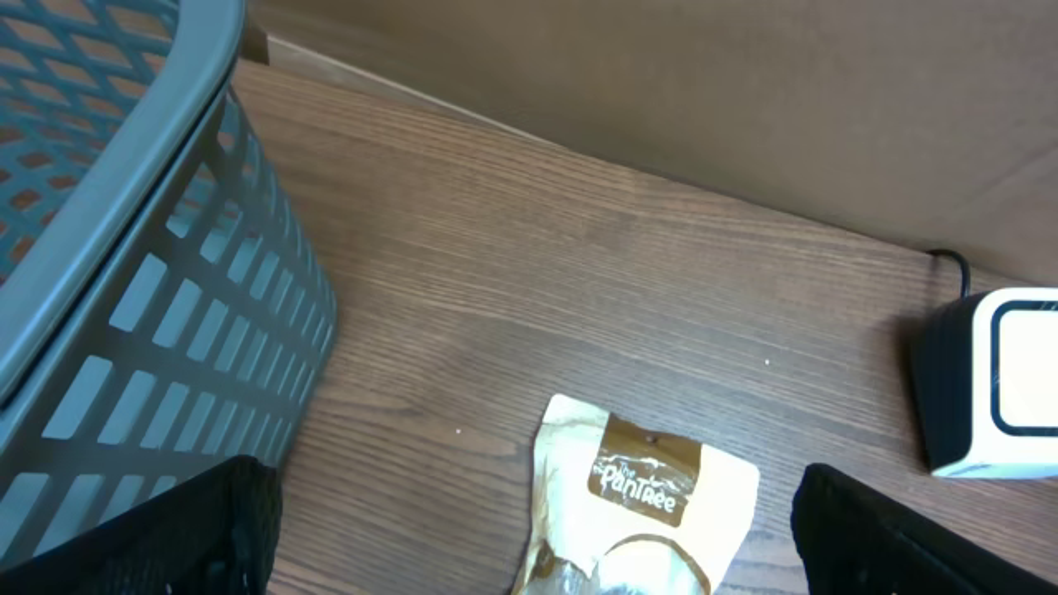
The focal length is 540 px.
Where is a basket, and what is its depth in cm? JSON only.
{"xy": [167, 296], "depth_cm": 18.7}
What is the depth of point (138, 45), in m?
0.253
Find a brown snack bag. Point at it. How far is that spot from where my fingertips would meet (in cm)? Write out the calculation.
Where the fingertips would meet: at (525, 489), depth ≈ 9.5 cm
Brown snack bag: at (645, 496), depth ≈ 35.6 cm
Forward = object depth - fingertip depth = 35.6 - 9.5 = 26.1 cm
Right of the fingertips ≈ 7.7 cm
Down from the fingertips ≈ 9.8 cm
Total distance = sqrt(forward^2 + right^2 + down^2) = sqrt(26.1^2 + 7.7^2 + 9.8^2) = 28.9 cm
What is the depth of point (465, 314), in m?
0.425
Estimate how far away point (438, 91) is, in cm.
52.4
